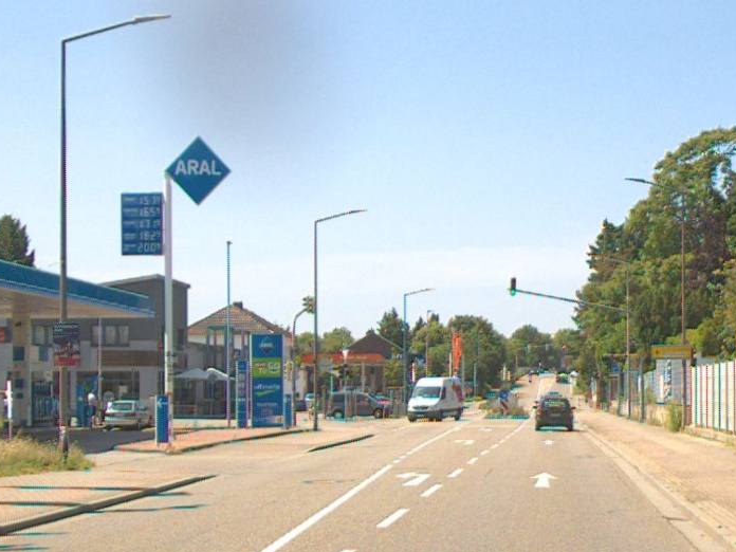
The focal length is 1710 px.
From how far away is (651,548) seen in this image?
1706cm

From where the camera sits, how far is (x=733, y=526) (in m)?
18.7

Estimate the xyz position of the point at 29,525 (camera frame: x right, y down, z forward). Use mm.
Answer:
(-4142, 2917, 21347)

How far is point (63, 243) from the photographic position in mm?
35841

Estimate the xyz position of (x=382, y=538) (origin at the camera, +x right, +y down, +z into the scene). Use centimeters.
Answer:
(15, 262, 1787)

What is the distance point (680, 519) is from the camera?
2114 centimetres

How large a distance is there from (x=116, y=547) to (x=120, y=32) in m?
19.8

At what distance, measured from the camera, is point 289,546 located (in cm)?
1724

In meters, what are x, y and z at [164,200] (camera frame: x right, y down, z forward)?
(-6.32, -2.22, 54.72)

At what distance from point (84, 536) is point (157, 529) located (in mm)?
1092

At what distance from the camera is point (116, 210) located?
5469 cm

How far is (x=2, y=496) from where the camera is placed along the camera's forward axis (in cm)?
2715

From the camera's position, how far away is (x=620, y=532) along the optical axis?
1907 centimetres

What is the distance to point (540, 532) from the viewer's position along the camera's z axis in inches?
743
